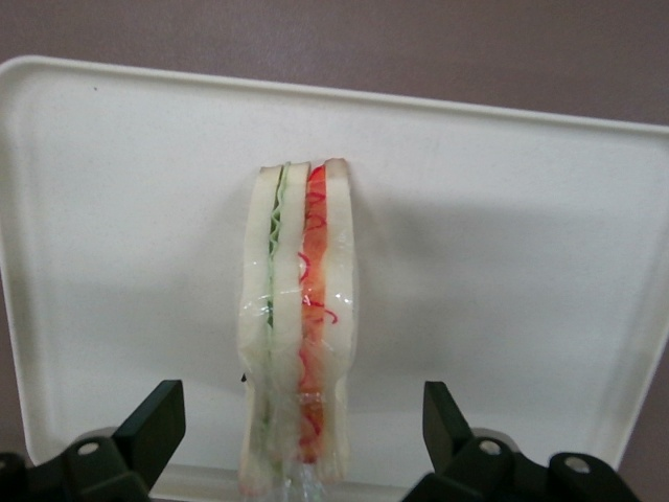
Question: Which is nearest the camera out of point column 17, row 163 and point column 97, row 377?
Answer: Point column 17, row 163.

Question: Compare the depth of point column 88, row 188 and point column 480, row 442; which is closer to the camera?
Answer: Point column 480, row 442.

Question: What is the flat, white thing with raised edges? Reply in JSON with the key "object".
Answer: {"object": "tray"}

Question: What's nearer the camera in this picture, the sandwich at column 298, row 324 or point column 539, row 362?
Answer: The sandwich at column 298, row 324.

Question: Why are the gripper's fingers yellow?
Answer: The gripper's fingers aren't yellow; they're black.

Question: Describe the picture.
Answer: A sandwich in clear plastic wrap, with green and red-orange fillings, lies on a white tray on a brownish surface, with two black gripper fingers at the bottom edge.

